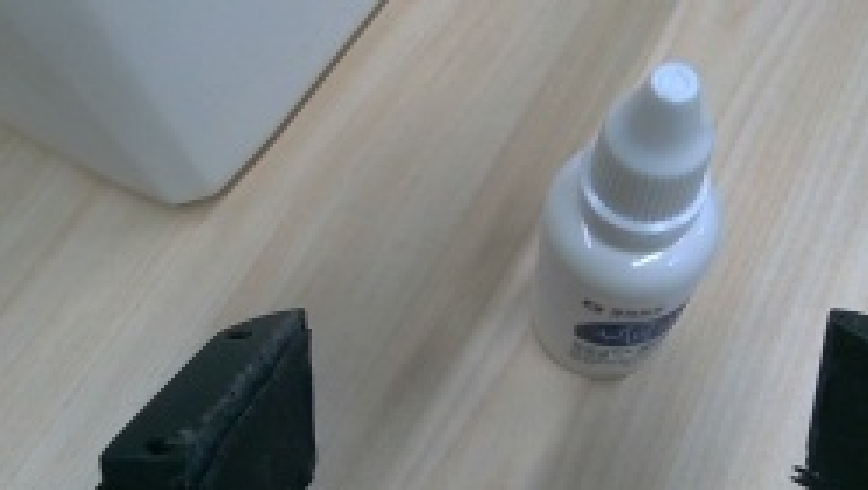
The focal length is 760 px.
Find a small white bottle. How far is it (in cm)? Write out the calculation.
Position in the image: (628, 239)
Edges: (559, 182), (709, 257)
Size in pixels = sqrt((709 - 559)^2 + (257 - 182)^2) = 168 px
True size ≈ 2.8 cm
Depth = focal length * true size / size in pixels = 760 * 2.8 / 168 = 12.7 cm
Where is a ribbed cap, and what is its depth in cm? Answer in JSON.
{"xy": [652, 145], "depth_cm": 10.3}
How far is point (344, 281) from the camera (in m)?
0.180
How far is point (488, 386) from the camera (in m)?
0.171
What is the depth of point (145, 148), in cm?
15.6
